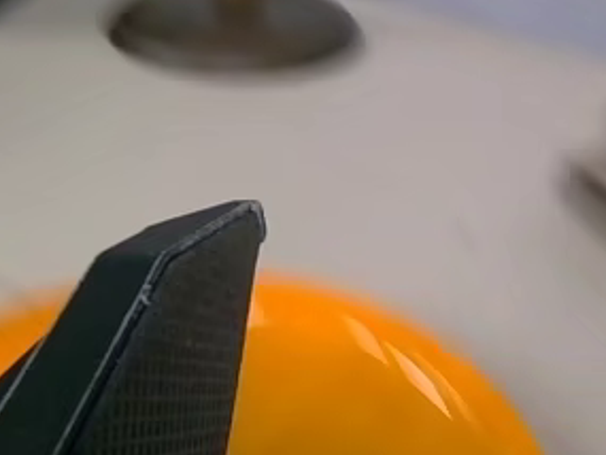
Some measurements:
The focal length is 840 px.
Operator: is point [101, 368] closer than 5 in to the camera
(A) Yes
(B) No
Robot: A
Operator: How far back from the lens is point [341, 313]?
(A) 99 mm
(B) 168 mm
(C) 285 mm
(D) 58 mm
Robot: C
